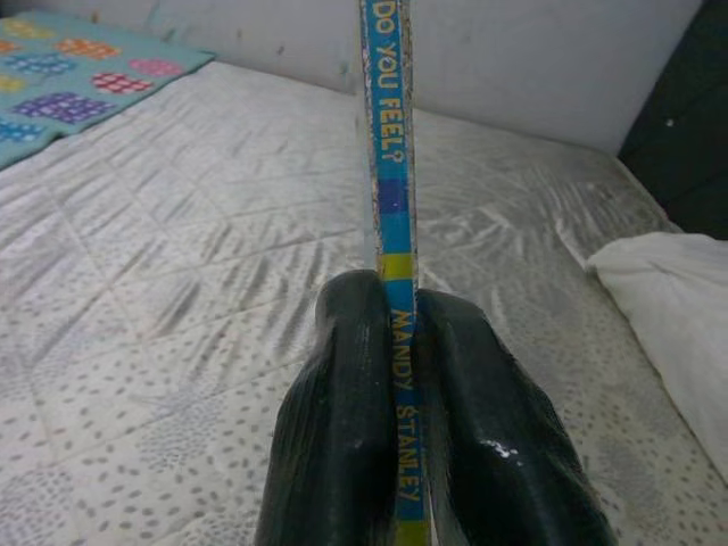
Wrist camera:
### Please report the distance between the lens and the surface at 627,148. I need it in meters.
~1.268 meters

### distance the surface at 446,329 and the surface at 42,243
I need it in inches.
~24.7 inches

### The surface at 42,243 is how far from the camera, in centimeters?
~55.2 centimeters

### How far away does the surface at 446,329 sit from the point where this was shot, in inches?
~3.0 inches

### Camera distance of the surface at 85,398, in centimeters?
~40.6 centimeters

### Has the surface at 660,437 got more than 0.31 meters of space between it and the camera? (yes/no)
yes

